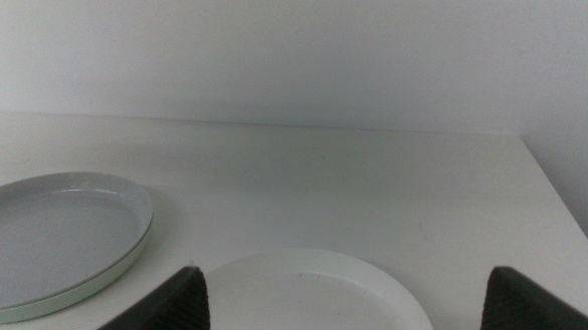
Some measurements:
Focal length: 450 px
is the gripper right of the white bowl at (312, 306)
yes

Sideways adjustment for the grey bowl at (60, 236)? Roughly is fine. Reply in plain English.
It's 24 cm to the left.

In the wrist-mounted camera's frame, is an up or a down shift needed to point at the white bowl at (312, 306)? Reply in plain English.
Down in the wrist-cam view.

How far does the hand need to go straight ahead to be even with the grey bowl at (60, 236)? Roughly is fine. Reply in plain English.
Approx. 26 cm.

